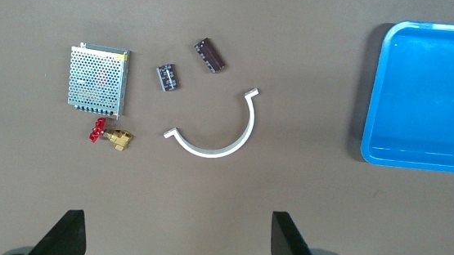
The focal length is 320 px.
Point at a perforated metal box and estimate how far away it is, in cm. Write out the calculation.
Position in the image: (98, 66)
Endpoints: (93, 112), (101, 45)
Size in pixels = √((101 - 93)² + (112 - 45)²) = 67 px
Physical size ≈ 12.7 cm
Distance = focal length × physical size / size in pixels = 320 × 12.7 / 67 = 60.7 cm
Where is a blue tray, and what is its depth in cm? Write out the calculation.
Position in the image: (411, 127)
Endpoints: (408, 166), (419, 22)
Size in pixels = √((419 - 408)² + (166 - 22)²) = 144 px
Physical size ≈ 26.2 cm
Distance = focal length × physical size / size in pixels = 320 × 26.2 / 144 = 58.2 cm
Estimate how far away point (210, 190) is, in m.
0.660
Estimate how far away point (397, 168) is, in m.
0.625
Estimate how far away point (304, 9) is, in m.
0.570
